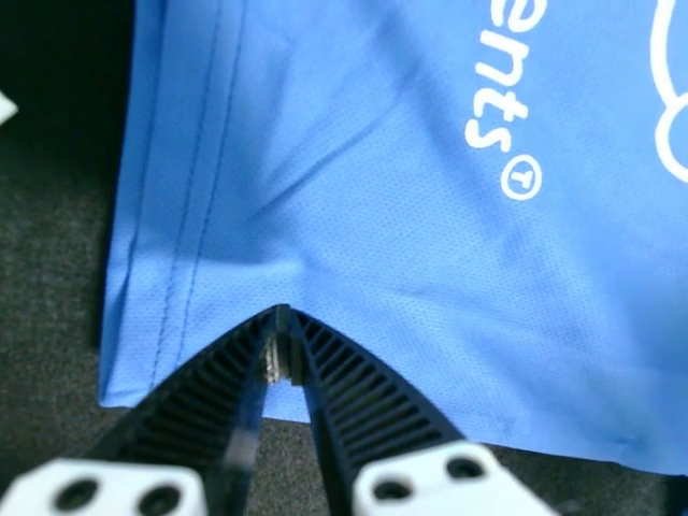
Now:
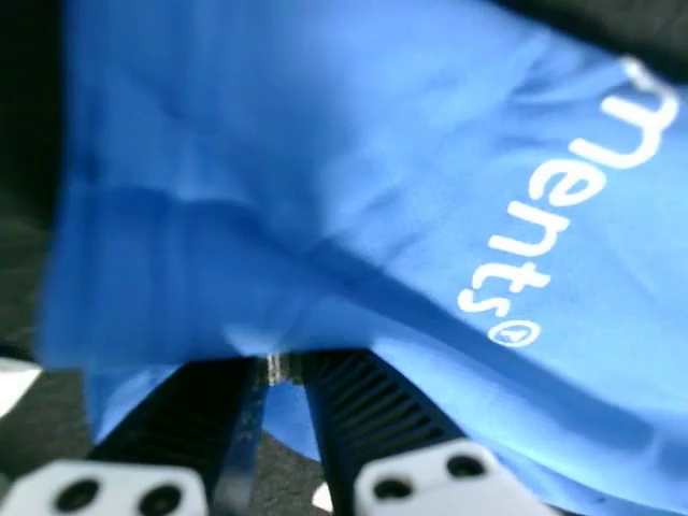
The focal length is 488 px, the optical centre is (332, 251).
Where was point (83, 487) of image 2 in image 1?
on the gripper
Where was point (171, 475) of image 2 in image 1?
on the gripper
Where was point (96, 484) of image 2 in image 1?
on the gripper
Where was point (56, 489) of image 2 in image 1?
on the gripper
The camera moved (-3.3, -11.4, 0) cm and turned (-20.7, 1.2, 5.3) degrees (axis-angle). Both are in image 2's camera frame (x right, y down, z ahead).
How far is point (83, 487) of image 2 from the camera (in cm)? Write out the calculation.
Match in image 1: it moves with the camera, so can't triangulate
Depth by eye ≈ 7.3 cm
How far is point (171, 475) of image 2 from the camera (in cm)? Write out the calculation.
Match in image 1: it moves with the camera, so can't triangulate
Depth by eye ≈ 7.3 cm
